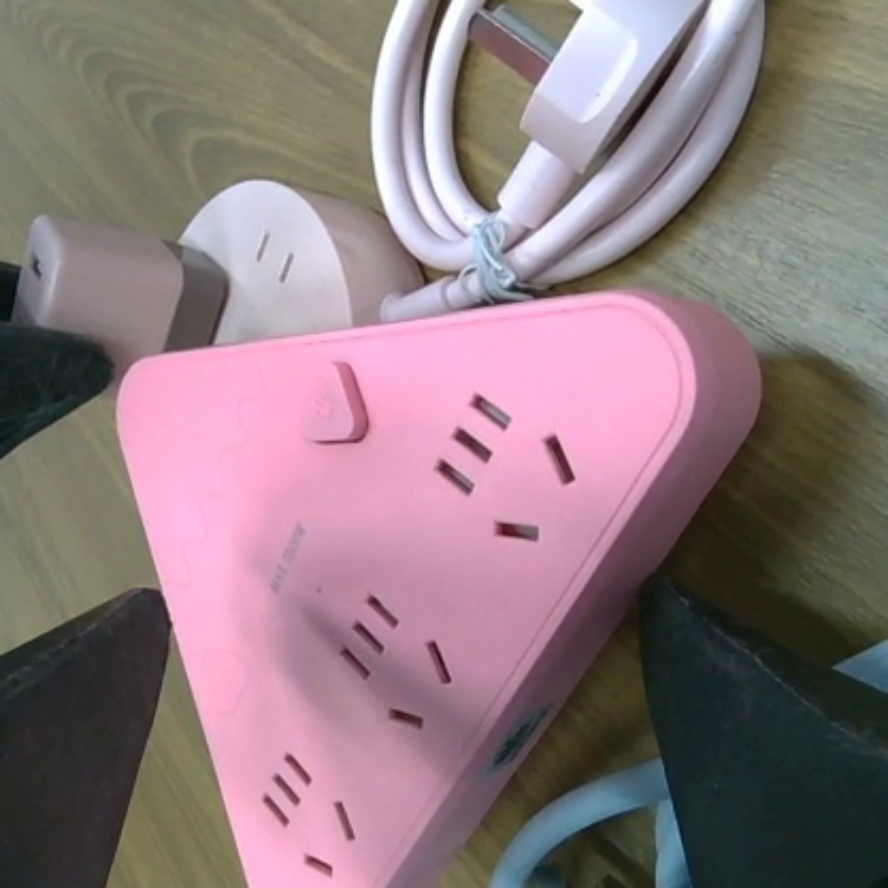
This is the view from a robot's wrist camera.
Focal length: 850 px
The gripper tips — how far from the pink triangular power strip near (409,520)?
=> 1.6 centimetres
